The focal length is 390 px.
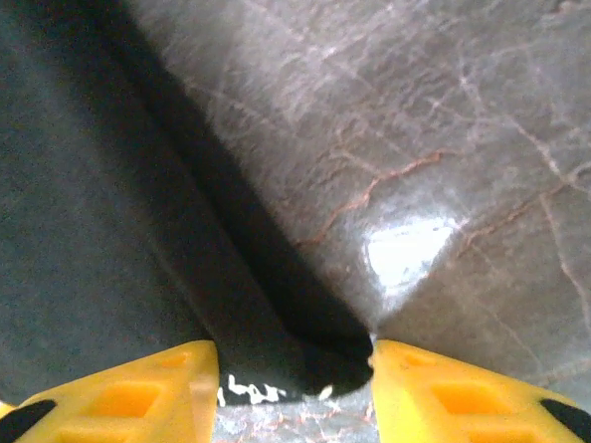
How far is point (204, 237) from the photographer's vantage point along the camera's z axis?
0.082 meters

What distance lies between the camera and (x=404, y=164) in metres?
0.064

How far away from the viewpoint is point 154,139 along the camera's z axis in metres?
0.077

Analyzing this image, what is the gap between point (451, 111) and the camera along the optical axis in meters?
0.056

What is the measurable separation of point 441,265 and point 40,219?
10.5 centimetres

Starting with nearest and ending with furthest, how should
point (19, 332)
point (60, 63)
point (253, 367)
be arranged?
1. point (60, 63)
2. point (253, 367)
3. point (19, 332)

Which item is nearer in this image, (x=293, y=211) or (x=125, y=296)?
(x=293, y=211)

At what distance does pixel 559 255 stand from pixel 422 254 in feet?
0.071

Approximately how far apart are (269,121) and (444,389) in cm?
5.8

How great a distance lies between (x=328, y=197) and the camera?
7.4cm

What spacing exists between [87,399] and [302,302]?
4.8 centimetres

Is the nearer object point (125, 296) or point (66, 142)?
point (66, 142)

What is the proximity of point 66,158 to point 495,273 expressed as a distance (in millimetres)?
95

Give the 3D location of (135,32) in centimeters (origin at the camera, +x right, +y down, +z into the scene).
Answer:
(-2.9, -3.5, 7.0)

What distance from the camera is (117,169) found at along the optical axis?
7.7cm

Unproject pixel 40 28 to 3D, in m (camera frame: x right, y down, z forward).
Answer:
(-0.046, -0.035, 0.068)

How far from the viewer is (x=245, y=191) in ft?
0.267

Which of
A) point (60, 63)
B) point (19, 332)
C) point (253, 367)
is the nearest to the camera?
point (60, 63)

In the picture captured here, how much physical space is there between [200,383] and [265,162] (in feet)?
0.150

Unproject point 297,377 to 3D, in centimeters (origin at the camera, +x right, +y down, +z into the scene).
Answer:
(0.1, 3.6, 8.9)

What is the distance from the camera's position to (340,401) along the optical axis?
113 millimetres

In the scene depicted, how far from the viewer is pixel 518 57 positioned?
49 millimetres
